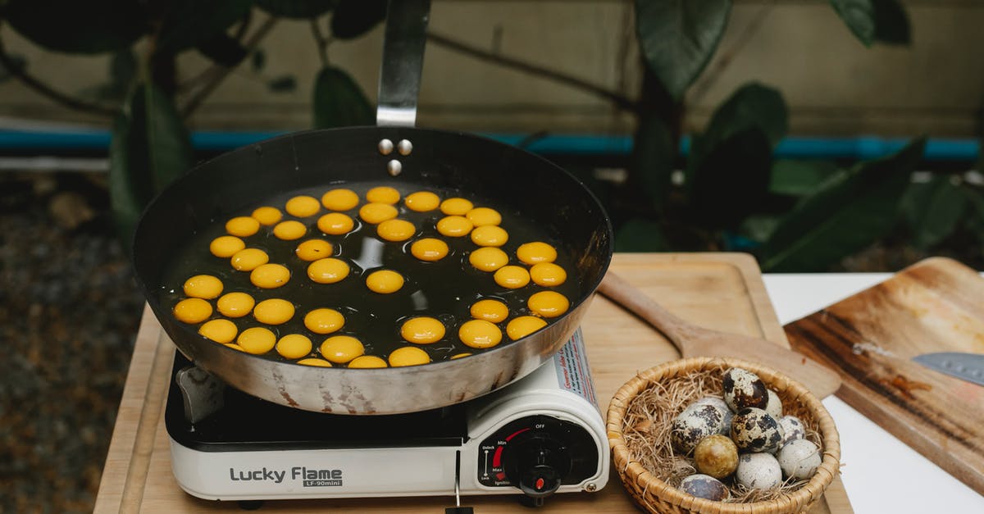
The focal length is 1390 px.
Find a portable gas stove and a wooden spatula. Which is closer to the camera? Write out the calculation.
Portable gas stove: at (394, 447), depth ≈ 83.5 cm
Wooden spatula: at (720, 339), depth ≈ 100.2 cm
Depths: 83.5 < 100.2
Closer: portable gas stove
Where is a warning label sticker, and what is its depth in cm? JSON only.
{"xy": [575, 368], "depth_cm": 88.1}
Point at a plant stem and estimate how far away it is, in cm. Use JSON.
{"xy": [533, 71], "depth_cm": 144.5}
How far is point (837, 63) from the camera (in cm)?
176.6
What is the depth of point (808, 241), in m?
1.200
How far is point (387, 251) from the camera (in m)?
0.956
